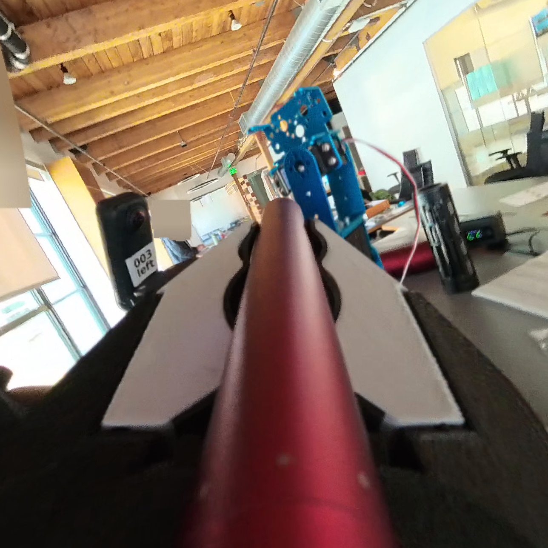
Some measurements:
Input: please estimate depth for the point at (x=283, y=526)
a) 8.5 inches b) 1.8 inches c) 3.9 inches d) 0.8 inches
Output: b)
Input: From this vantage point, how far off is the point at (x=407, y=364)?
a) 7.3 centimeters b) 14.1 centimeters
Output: a)
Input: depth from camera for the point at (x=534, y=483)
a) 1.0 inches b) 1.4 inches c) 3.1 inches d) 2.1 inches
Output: d)
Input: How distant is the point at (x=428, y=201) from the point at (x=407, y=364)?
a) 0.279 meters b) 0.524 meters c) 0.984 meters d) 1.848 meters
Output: b)
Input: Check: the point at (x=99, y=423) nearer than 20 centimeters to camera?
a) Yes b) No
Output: a)
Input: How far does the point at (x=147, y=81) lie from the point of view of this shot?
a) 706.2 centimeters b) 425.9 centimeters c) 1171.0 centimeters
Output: b)
